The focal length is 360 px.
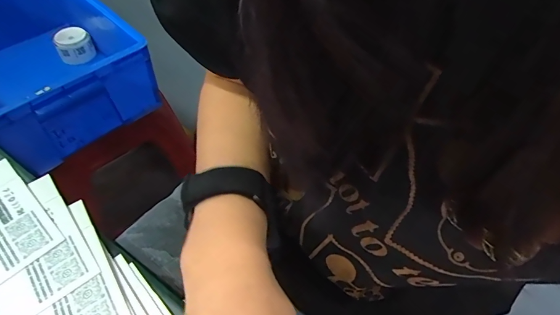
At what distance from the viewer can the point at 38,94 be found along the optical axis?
528mm

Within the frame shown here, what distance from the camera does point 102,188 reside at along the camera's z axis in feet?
3.79

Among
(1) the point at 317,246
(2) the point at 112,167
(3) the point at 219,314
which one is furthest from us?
(2) the point at 112,167

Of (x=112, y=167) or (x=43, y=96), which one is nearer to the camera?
(x=43, y=96)

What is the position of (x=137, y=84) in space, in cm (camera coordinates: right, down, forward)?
(-25.7, -13.1, 65.1)

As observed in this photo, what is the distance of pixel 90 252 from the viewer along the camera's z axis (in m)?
0.24

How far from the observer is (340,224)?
0.743 ft

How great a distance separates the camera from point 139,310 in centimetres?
21.3

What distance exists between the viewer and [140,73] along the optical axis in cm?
64.2

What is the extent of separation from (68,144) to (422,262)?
2.067ft

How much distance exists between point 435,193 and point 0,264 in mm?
263

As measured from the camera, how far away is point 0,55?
0.80 meters

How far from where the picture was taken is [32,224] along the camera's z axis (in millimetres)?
248

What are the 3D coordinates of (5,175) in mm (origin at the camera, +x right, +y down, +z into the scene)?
(-213, 14, 280)

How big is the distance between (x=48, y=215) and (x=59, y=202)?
13 millimetres

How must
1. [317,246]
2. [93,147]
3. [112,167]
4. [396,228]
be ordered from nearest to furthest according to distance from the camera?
[396,228], [317,246], [93,147], [112,167]

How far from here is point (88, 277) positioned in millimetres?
223

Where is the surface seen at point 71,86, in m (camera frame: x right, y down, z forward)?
(-0.324, -0.111, 0.560)

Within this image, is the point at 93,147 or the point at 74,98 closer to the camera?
the point at 74,98

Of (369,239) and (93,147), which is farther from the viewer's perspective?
(93,147)

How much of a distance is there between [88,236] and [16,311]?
0.182ft

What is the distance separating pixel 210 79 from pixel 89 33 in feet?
2.11
